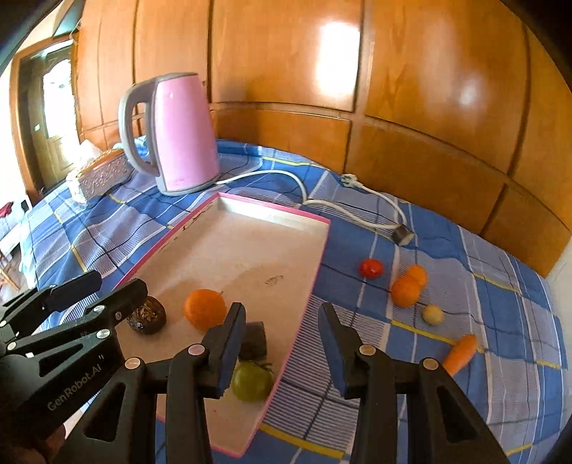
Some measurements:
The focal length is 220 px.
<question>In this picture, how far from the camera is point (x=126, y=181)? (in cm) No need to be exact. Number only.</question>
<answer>47</answer>
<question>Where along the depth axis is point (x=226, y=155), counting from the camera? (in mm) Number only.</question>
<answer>528</answer>
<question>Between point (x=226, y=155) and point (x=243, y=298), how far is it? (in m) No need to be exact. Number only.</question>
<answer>0.44</answer>
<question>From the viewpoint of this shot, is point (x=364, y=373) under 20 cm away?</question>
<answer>yes</answer>
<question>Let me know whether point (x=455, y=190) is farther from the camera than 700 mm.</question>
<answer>no</answer>
